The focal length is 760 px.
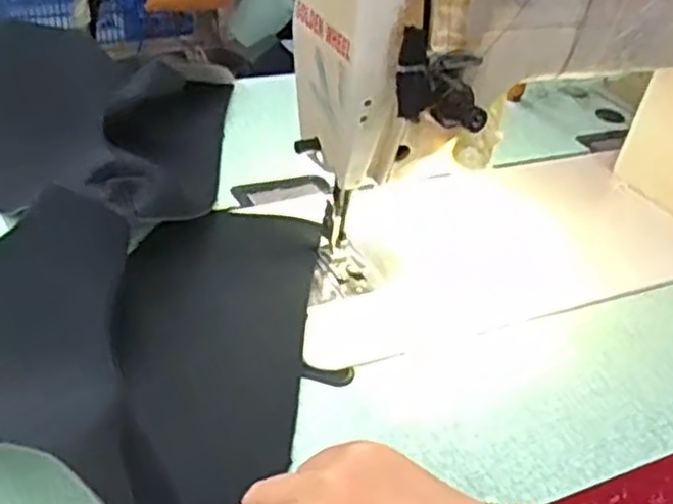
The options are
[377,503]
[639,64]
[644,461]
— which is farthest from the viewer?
[639,64]

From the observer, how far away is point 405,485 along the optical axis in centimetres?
26.1

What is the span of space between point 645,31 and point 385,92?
0.160 metres

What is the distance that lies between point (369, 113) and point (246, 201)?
0.185 meters

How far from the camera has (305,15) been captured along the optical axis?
417 millimetres

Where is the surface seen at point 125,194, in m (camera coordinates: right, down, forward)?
(-0.130, -0.035, 0.466)

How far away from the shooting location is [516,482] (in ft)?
1.210

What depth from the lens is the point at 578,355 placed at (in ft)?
1.497

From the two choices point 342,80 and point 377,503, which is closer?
point 377,503

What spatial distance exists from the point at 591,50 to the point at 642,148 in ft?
0.704

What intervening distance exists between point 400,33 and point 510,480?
224 mm

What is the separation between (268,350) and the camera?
1.335 feet

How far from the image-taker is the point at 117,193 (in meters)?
0.465

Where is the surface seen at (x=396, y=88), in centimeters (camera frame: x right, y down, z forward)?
(3.0, -8.1, 38.7)

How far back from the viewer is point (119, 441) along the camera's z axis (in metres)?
0.332

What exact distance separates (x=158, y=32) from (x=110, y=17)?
11.9cm

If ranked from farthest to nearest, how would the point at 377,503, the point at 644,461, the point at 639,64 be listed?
the point at 639,64 > the point at 644,461 > the point at 377,503

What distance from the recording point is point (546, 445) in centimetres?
39.1

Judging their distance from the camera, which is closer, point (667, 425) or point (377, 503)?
point (377, 503)

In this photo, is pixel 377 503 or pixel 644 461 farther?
pixel 644 461

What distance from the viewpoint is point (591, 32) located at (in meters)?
0.425

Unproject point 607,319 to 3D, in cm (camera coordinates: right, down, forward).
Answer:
(17.2, 4.4, 48.8)

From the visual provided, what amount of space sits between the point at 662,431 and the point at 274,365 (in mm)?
211
